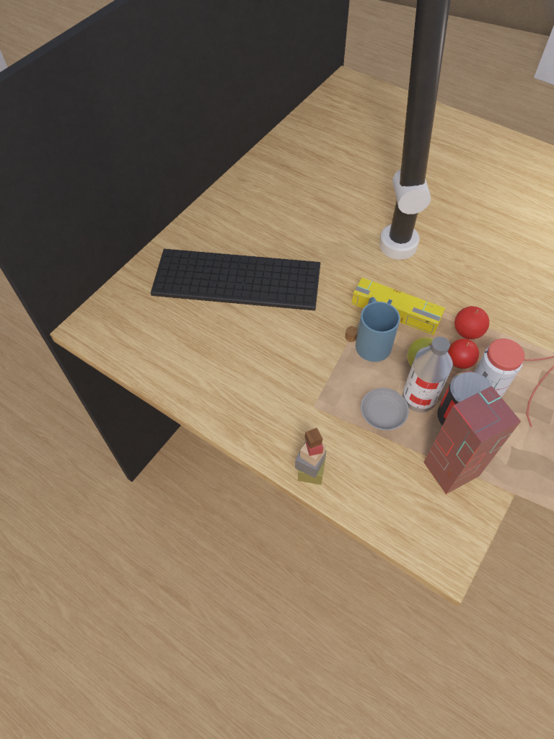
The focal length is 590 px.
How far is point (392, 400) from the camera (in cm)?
113.4
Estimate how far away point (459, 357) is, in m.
1.14
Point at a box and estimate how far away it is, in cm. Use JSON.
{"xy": [470, 439], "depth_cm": 87.9}
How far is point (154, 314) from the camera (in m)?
1.26
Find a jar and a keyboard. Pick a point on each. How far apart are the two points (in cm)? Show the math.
Jar: at (501, 364), depth ≈ 104.1 cm
Keyboard: at (237, 279), depth ≈ 128.3 cm
Offset across the image ≈ 51.7 cm
Depth offset = 128.3 − 104.1 = 24.2 cm
Distance = √(offset across the image² + depth offset²) = √(51.7² + 24.2²) = 57.1 cm
